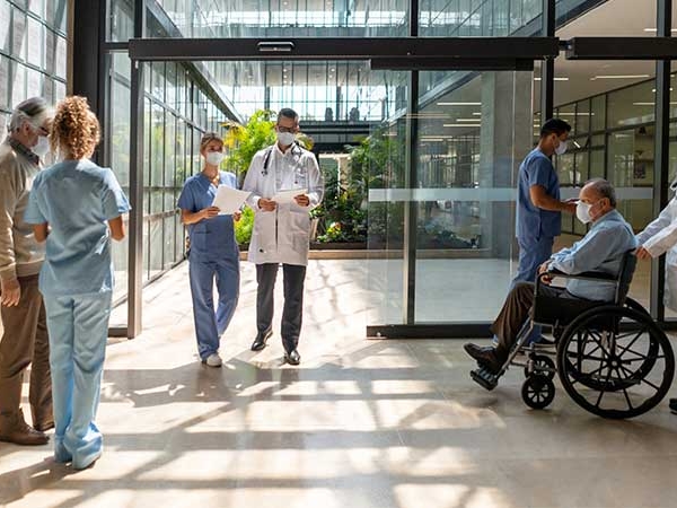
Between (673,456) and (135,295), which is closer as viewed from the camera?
(673,456)

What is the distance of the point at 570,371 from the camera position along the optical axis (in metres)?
4.10

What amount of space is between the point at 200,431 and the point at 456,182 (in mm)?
3212

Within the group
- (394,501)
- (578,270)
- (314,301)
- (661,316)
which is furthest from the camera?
(314,301)

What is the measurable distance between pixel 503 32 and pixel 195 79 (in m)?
6.84

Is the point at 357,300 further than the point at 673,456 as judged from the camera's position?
Yes

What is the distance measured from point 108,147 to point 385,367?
9.19 ft

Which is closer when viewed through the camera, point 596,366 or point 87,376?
point 87,376

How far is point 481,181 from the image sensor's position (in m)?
6.29

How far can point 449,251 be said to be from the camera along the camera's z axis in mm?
6313

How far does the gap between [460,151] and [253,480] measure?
370 centimetres

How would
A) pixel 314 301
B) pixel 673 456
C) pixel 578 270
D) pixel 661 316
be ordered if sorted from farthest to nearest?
1. pixel 314 301
2. pixel 661 316
3. pixel 578 270
4. pixel 673 456

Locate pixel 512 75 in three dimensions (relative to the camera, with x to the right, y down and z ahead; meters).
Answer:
(1.35, -1.39, 6.17)

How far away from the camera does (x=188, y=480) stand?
3232 millimetres

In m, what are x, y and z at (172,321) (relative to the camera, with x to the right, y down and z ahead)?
(-1.46, 0.59, 7.07)

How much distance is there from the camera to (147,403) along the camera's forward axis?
4.43 meters

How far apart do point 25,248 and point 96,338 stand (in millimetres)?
640

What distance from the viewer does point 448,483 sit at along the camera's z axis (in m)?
3.20

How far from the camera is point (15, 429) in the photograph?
12.1 feet

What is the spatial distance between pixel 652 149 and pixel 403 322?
118 inches

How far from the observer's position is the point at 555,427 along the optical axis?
13.1ft

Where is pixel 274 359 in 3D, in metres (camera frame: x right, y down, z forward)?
(-0.44, 0.74, 5.59)

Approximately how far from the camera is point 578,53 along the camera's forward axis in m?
5.72
